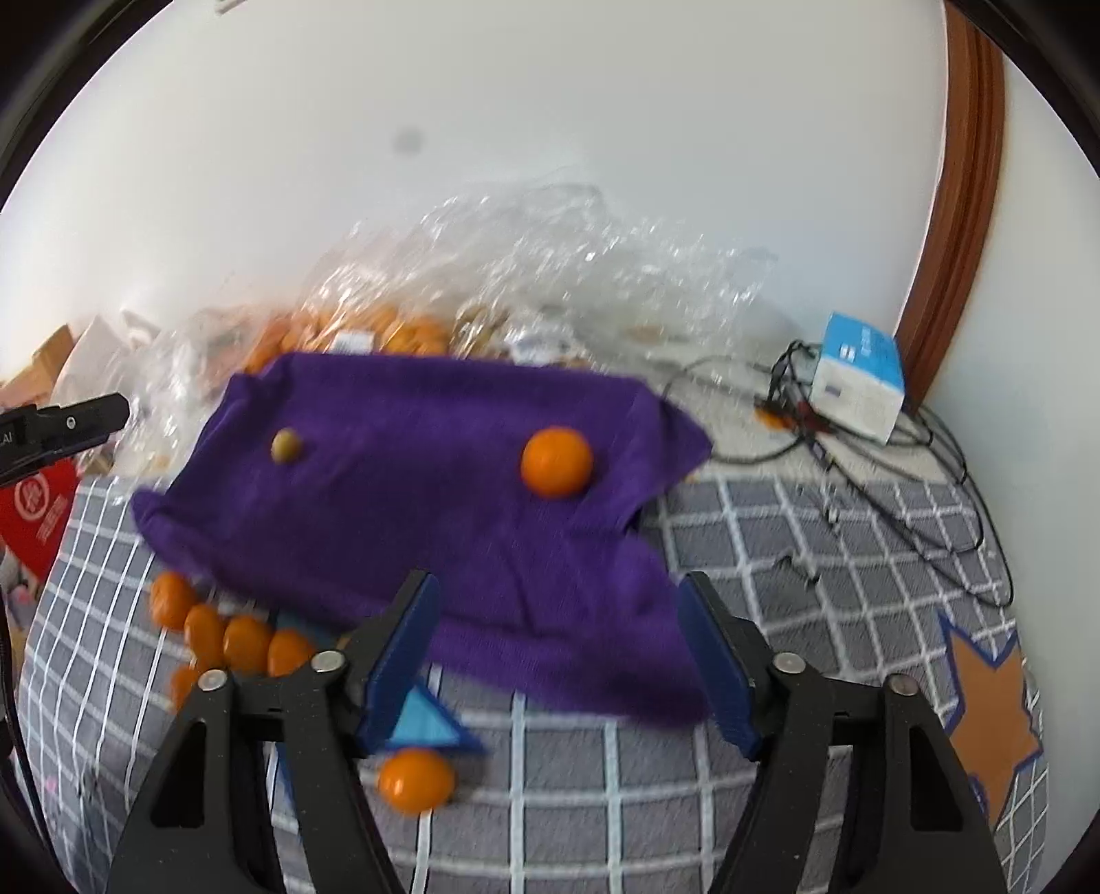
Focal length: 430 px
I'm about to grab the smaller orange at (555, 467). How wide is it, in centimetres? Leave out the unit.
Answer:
4.2
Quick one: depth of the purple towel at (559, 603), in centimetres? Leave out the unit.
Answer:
21.1
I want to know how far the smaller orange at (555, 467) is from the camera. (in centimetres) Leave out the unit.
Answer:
24.0
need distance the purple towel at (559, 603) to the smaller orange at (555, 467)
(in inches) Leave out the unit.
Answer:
3.0
